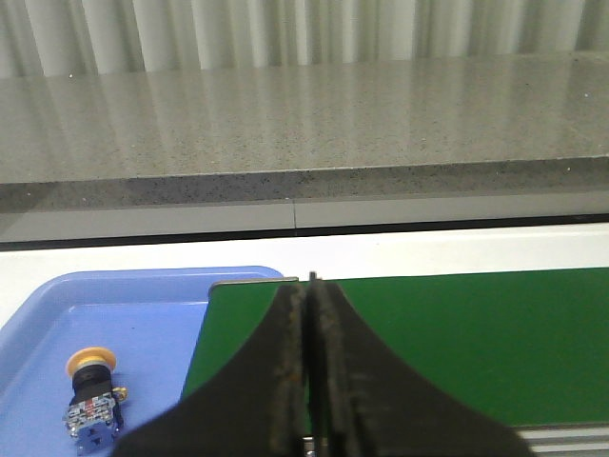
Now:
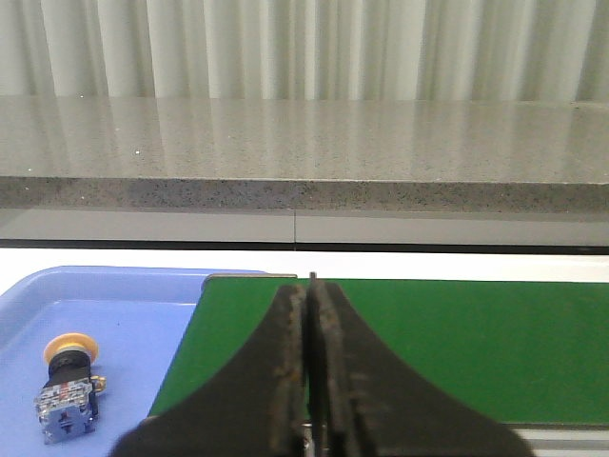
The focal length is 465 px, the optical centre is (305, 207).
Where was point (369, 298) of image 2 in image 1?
[368, 300]
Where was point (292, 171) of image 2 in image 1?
[288, 160]
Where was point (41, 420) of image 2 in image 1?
[72, 436]
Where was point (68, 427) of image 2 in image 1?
[97, 440]
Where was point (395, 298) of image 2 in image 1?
[392, 299]
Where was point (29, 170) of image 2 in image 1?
[29, 175]
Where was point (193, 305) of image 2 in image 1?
[203, 307]
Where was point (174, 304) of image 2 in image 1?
[184, 303]
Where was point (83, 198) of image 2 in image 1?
[84, 200]
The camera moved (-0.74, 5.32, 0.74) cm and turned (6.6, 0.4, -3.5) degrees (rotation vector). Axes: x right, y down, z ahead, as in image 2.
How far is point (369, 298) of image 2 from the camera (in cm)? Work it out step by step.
Match in image 1: (368, 300)
Lens distortion: small
Corrected for the turn = (368, 300) rotated by (-6.6, -0.4, 3.5) degrees = (359, 361)
Parallax in y = 361 − 298 = 63 px
Pixels from centre = 361 − 207 = 154 px
Depth = (focal length × move down − pixels from centre × move ahead) ÷ parallax = (465 × 5.32 − 154 × 0.74) ÷ 63 = (2473.8 − 113.96) ÷ 63 = 2359.84 ÷ 63 = 37.5 cm
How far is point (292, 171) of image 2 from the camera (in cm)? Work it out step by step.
Match in image 1: (288, 160)
Lens distortion: small
Corrected for the turn = (288, 160) rotated by (-6.6, -0.4, 3.5) degrees = (286, 213)
Parallax in y = 213 − 171 = 42 px
Pixels from centre = 213 − 207 = 6 px
Depth = (focal length × move down − pixels from centre × move ahead) ÷ parallax = (465 × 5.32 − 6 × 0.74) ÷ 42 = (2473.8 − 4.44) ÷ 42 = 2469.36 ÷ 42 = 58.8 cm
